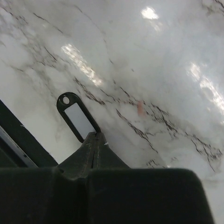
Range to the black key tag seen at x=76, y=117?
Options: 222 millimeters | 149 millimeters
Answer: 149 millimeters
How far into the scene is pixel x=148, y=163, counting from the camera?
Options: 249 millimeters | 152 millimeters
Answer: 152 millimeters
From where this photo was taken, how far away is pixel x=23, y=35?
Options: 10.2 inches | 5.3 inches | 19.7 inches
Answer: 5.3 inches
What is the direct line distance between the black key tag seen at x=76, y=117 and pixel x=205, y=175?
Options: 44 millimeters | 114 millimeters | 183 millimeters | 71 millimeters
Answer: 114 millimeters
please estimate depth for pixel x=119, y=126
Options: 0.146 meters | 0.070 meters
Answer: 0.146 meters
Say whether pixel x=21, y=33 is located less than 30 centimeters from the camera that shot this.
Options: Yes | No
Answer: Yes
